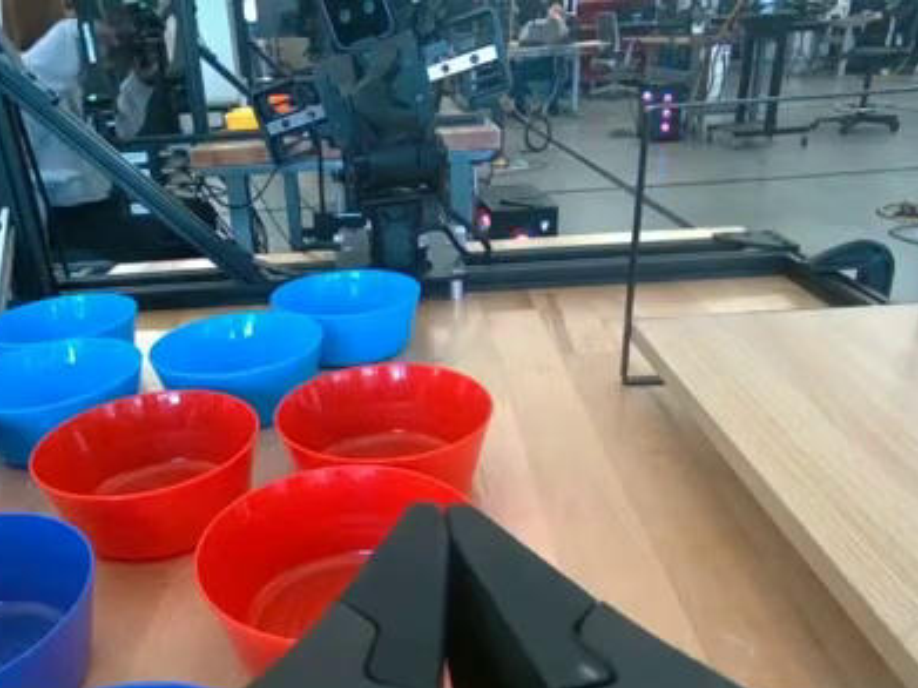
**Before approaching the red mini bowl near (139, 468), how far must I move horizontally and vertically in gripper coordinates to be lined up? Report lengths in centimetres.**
Left 15.1 cm, down 12.4 cm.

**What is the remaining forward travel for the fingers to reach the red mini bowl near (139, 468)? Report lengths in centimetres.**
~30.7 cm.

